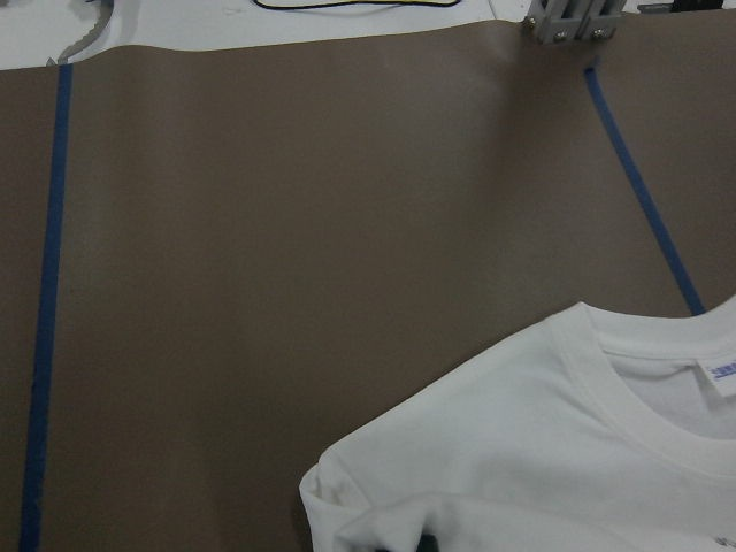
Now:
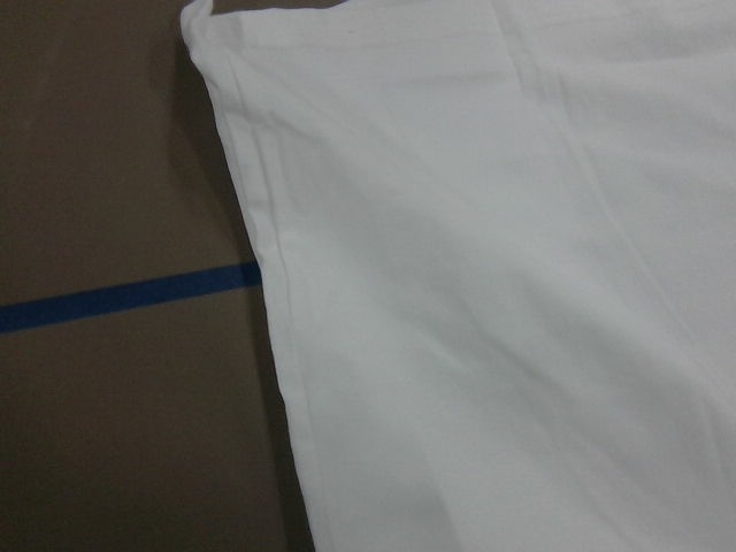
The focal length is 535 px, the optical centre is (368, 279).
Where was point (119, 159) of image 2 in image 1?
[227, 536]
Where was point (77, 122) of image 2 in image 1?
[198, 499]
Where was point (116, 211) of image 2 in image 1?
out of view
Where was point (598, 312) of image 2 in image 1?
out of view
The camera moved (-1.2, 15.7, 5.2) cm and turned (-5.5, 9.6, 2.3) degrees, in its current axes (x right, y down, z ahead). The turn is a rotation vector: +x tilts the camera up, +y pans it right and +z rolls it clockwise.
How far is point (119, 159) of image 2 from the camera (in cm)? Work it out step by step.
Match in image 1: (227, 536)
Lens distortion: small
Corrected for the turn = (227, 536) rotated by (5.5, -9.6, -2.3) degrees = (144, 495)
Shift in y = 495 - 159 = 336 px
Pixels from centre = 495 - 279 = 216 px
Depth = (focal length * move down - pixels from centre * move ahead) / shift = (535 * 15.7 - 216 * 5.2) / 336 = (8399.5 - 1123.2) / 336 = 7276.3 / 336 = 21.7 cm
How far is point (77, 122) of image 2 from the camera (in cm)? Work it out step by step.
Match in image 1: (198, 499)
Lens distortion: small
Corrected for the turn = (198, 499) rotated by (5.5, -9.6, -2.3) degrees = (110, 462)
Shift in y = 462 - 122 = 340 px
Pixels from centre = 462 - 279 = 183 px
Depth = (focal length * move down - pixels from centre * move ahead) / shift = (535 * 15.7 - 183 * 5.2) / 340 = (8399.5 - 951.6) / 340 = 7447.9 / 340 = 21.9 cm
